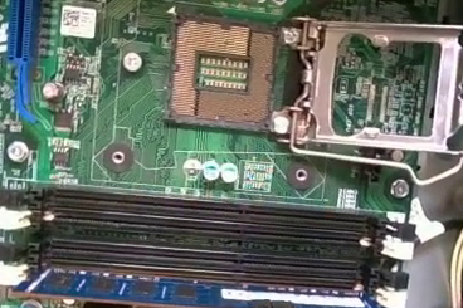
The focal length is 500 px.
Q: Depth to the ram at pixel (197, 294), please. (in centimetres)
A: 18.4 cm
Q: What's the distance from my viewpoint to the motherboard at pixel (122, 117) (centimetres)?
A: 19.8 cm
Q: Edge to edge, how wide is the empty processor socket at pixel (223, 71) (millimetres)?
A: 39 mm
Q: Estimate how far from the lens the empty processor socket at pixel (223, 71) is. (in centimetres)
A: 19.9 cm
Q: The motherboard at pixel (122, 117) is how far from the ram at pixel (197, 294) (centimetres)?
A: 7.5 cm
